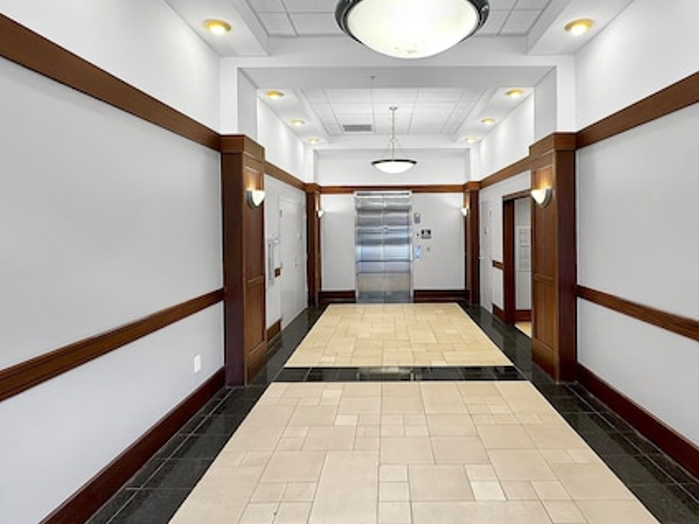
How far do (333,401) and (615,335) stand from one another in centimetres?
266

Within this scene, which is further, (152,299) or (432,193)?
(432,193)

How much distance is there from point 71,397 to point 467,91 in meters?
5.58

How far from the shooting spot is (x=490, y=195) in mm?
7839

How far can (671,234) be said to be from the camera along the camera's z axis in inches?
110

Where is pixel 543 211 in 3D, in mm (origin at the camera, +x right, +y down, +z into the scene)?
(2239, -587, 4645)

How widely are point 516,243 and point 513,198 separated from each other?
852 millimetres

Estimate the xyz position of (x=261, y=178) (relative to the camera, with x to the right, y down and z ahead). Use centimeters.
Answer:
(-104, -103, 520)

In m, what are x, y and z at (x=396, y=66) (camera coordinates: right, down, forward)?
(0.51, -2.05, 4.26)

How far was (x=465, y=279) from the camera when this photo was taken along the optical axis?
31.2ft

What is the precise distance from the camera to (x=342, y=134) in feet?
27.4

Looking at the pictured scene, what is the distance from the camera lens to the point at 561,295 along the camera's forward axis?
4.32 m

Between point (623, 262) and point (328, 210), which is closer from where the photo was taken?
point (623, 262)

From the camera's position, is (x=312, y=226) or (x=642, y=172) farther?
(x=312, y=226)

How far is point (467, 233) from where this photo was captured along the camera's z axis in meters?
9.14

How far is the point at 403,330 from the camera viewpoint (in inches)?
273

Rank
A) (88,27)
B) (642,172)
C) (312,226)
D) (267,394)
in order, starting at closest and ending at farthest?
(88,27) → (642,172) → (267,394) → (312,226)

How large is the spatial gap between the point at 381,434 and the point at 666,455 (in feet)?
6.81

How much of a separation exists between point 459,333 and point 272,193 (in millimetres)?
3573

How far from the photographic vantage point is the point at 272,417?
3.92m

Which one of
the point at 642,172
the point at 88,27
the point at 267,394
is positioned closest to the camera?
the point at 88,27

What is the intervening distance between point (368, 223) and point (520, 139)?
4.34 meters

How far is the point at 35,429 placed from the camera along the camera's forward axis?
2318 mm
